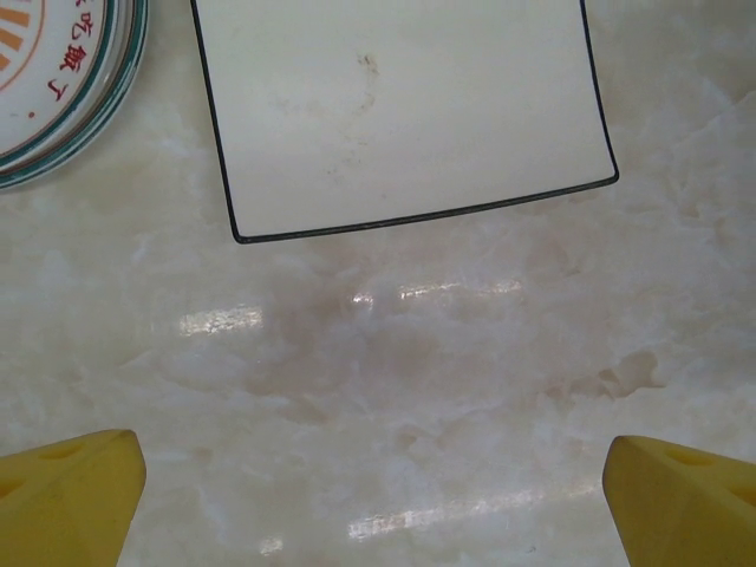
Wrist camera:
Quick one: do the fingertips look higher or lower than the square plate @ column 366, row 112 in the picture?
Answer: Lower
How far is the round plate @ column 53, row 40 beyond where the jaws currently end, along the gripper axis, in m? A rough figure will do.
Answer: 0.18 metres
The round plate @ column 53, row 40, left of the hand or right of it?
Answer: Left
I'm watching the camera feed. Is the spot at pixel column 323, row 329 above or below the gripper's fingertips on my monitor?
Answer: Above
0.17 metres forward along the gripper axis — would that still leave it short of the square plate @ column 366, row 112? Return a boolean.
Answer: True
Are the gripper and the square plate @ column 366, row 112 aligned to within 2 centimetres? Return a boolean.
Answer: False
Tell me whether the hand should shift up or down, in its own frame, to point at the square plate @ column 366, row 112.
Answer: Up
